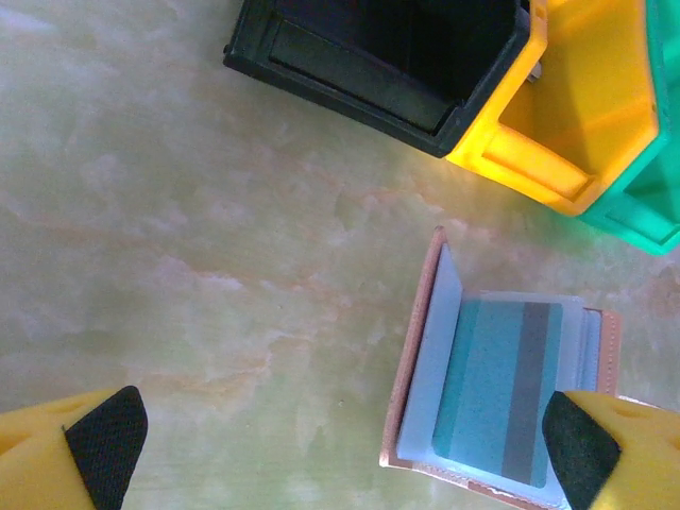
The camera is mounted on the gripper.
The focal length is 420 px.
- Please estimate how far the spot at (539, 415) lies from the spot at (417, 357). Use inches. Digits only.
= 2.3
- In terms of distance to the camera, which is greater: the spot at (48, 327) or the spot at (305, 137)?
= spot at (305, 137)
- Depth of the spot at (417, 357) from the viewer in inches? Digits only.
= 6.8
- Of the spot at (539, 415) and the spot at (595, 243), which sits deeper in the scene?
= spot at (595, 243)
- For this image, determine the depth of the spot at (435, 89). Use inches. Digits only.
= 7.9
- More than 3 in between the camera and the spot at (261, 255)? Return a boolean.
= true
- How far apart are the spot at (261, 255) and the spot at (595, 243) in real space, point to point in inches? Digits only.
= 11.4
